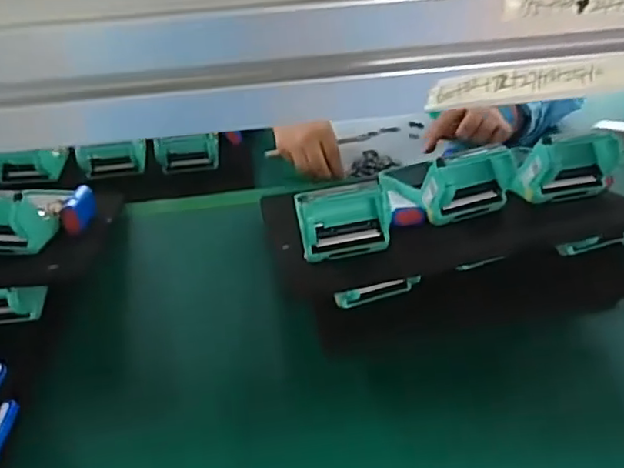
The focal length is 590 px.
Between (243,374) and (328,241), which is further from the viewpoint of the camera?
(243,374)

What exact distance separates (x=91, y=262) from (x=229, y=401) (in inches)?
8.61

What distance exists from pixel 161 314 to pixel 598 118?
673 mm

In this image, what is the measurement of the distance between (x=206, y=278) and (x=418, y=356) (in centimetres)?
24.7

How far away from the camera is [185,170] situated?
2.705 feet

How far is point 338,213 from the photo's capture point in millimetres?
525

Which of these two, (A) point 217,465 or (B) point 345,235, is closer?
(B) point 345,235

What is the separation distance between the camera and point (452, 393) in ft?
2.053

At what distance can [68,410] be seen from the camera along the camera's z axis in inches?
21.44

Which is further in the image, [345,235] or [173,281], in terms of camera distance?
[173,281]

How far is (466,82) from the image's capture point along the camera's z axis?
19.9 centimetres

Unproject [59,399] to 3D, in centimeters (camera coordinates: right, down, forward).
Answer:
(-23.5, 15.4, 54.6)

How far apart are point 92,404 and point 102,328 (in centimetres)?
8.8

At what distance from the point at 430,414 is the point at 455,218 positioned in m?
0.220

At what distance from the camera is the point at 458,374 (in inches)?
24.76

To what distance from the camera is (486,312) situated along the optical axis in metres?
0.630

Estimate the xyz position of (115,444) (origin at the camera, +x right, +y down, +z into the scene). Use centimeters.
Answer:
(-18.8, 20.1, 55.9)

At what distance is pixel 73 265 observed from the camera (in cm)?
64.8

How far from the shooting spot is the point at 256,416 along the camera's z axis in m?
0.626

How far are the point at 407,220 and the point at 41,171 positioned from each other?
518 millimetres

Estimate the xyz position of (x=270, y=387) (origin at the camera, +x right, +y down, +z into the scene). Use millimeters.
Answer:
(-45, 166, 635)
